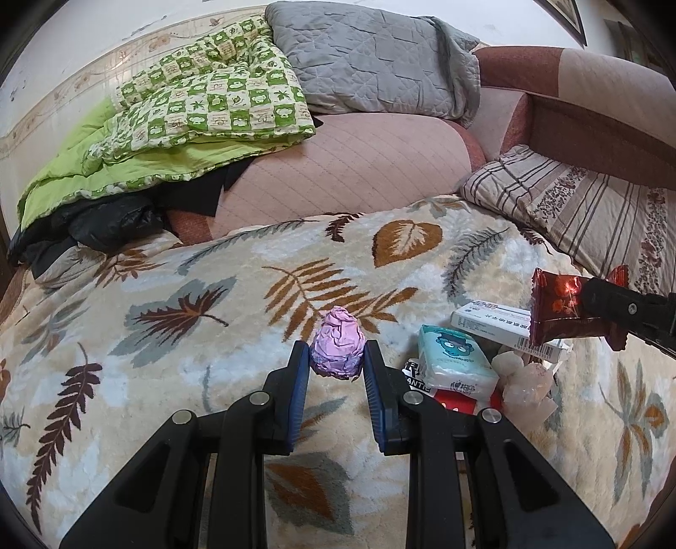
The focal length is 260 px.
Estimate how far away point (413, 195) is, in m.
0.537
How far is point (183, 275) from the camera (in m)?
0.325
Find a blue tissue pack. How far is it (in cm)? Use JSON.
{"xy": [454, 359], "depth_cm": 15.9}
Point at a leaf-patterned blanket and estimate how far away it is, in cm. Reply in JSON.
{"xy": [169, 338], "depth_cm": 22.4}
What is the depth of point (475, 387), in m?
0.144
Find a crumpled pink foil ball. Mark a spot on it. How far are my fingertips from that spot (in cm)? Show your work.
Where the fingertips would meet: pixel (336, 348), depth ~ 13.1 cm
Crumpled pink foil ball: pixel (337, 349), depth ~ 10.8 cm
Ahead = object depth - fingertip depth = 10.8 - 13.1 = -2.3 cm
Right of the fingertips ~ 0.0 cm
Down from the fingertips ~ -0.6 cm
Total distance = sqrt(ahead**2 + right**2 + down**2) = sqrt((-2.3)**2 + 0.0**2 + (-0.6)**2) = 2.4 cm
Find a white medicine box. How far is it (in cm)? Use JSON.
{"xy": [490, 325], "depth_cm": 18.8}
